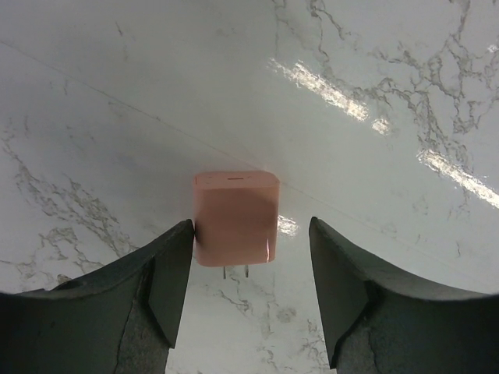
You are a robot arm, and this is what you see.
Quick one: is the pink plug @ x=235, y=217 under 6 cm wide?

yes

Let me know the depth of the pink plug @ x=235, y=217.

about 14.6 cm

